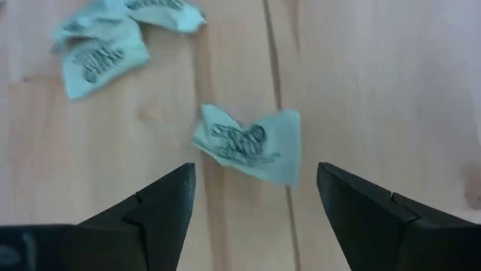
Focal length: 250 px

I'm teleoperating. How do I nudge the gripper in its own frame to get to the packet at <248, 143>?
left 0.2 inches / up 0.3 inches / forward 0.7 inches
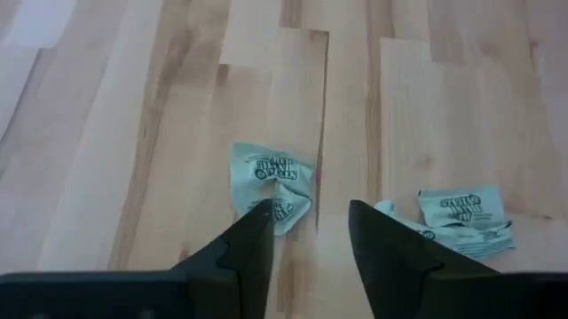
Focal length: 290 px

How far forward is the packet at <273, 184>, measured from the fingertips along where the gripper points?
3.1 inches
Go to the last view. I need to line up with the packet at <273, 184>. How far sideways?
left 0.7 inches
